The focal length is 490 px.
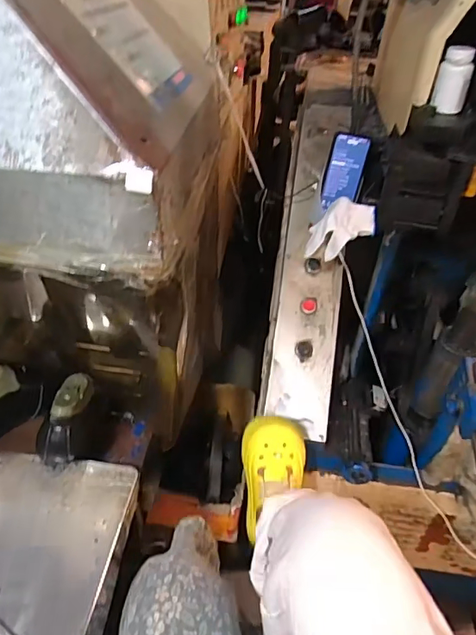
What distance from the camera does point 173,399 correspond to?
86.5 centimetres

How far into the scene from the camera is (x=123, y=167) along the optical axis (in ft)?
1.89

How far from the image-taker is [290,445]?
0.86 m

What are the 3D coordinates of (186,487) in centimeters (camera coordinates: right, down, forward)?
(-15.9, 52.6, 151.5)

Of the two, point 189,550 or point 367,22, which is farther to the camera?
point 367,22

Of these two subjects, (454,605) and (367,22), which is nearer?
(454,605)

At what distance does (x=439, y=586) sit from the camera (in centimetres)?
124.2

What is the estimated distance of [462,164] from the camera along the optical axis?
76.2 cm

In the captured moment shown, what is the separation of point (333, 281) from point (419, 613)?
704mm

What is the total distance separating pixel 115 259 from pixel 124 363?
49.2 centimetres

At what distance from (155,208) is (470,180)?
19.54 inches

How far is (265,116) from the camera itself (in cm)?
219.4

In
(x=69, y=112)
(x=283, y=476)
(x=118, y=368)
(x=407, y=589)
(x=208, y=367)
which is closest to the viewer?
(x=407, y=589)

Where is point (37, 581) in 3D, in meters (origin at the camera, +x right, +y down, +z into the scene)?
(-0.251, 0.330, 0.612)

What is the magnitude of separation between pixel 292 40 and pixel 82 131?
4.784 feet

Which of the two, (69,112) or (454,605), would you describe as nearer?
(69,112)

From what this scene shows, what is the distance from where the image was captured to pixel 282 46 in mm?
1778

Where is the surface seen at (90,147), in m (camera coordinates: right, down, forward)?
(-0.172, -0.200, 0.574)

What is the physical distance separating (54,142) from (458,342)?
72.1 centimetres

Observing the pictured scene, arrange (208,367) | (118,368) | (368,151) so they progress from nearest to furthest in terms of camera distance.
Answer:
(368,151) < (118,368) < (208,367)

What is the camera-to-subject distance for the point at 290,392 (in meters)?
0.99

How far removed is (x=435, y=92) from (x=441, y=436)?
0.59 m

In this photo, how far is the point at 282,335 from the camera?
101.0 centimetres
